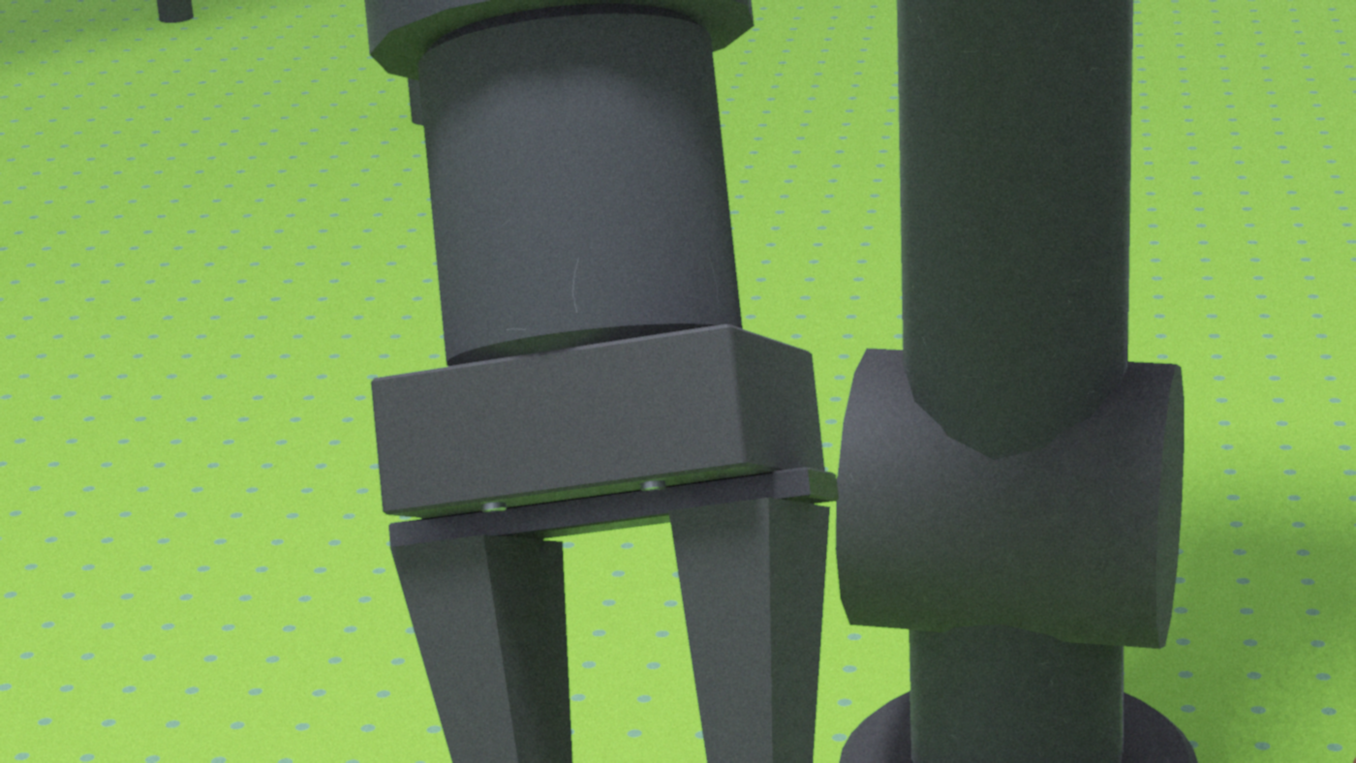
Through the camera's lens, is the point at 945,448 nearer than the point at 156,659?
Yes

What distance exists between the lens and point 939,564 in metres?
0.99

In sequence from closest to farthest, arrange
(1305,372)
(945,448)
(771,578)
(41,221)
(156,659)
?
(771,578), (945,448), (156,659), (1305,372), (41,221)

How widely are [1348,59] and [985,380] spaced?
3.578 feet

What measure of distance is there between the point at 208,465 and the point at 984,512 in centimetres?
58.4

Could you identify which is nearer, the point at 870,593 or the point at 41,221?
the point at 870,593

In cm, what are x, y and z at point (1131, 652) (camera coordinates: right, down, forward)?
(19.8, 11.8, 121.0)

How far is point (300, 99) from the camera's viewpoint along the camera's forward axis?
2.02 metres

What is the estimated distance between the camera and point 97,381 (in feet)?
5.10

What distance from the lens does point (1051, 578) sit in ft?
3.21

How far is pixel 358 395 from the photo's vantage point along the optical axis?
1516mm

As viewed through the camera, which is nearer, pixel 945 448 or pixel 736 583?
pixel 736 583

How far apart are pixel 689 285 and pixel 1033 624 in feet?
1.56

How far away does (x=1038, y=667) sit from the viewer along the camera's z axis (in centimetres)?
101.0

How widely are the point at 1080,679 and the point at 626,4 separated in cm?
52.0

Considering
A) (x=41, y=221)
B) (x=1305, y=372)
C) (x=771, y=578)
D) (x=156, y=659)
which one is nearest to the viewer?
(x=771, y=578)

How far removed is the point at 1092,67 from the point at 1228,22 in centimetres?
118.0

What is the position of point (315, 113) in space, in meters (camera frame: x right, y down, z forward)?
(-0.260, -0.192, 1.987)

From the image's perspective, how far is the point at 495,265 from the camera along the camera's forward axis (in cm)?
55.1

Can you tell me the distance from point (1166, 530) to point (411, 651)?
0.39 m

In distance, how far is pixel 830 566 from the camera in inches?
51.15

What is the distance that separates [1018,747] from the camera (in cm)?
102.4

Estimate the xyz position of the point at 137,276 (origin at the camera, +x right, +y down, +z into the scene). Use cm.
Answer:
(-33.3, -6.5, 170.4)
